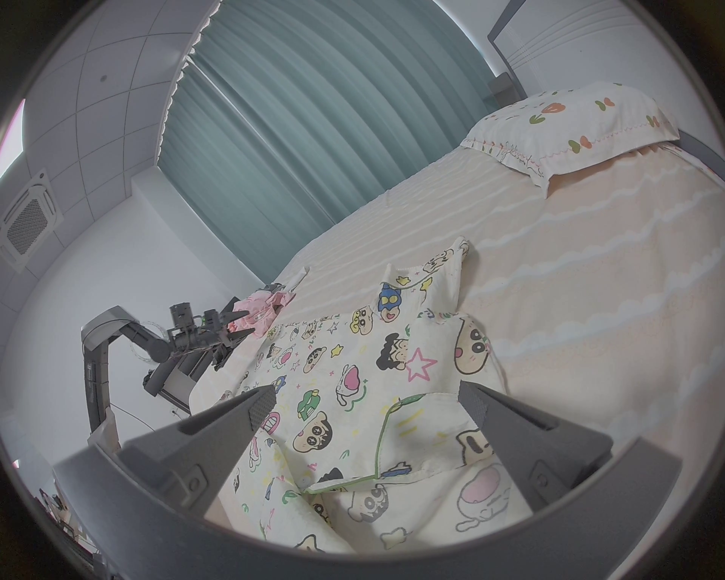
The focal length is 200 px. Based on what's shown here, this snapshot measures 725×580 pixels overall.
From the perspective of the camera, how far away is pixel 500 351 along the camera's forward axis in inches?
5.30

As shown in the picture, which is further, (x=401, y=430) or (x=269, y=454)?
(x=269, y=454)

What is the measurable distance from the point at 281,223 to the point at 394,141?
132.7 cm

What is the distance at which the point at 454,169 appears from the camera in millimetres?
572

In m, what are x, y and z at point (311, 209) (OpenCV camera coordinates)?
(-0.462, -0.735, 1.684)

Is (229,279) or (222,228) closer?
(222,228)

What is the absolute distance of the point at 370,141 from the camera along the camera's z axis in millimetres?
1178

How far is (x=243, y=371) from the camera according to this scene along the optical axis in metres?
0.496

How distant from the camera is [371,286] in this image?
14.17 inches

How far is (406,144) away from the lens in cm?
113.2

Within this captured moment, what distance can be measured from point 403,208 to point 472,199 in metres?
0.289

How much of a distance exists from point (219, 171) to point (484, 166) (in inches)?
93.35

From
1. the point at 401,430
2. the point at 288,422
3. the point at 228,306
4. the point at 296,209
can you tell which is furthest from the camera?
the point at 228,306

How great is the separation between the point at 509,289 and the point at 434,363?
112mm

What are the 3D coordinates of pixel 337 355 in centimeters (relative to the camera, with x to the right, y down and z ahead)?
(-3.6, 9.5, 27.7)

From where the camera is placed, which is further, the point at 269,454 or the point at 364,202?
the point at 364,202

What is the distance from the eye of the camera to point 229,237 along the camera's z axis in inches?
87.87

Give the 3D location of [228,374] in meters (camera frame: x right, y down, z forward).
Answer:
(-0.482, 0.301, 0.586)

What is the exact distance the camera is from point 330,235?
122.3cm

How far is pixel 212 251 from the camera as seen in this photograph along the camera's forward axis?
2.233m

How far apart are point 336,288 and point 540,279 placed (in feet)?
1.304

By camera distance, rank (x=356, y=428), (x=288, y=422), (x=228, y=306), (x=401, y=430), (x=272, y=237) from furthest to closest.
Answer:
(x=228, y=306)
(x=272, y=237)
(x=288, y=422)
(x=356, y=428)
(x=401, y=430)

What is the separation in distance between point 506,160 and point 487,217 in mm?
205
